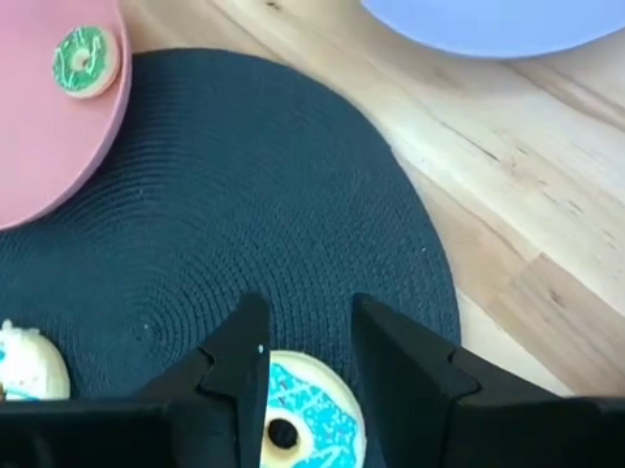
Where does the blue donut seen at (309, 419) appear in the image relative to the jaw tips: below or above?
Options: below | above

below

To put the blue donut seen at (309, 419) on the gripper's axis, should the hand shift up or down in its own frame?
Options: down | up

down

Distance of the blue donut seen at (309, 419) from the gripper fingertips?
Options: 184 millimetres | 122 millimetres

122 millimetres

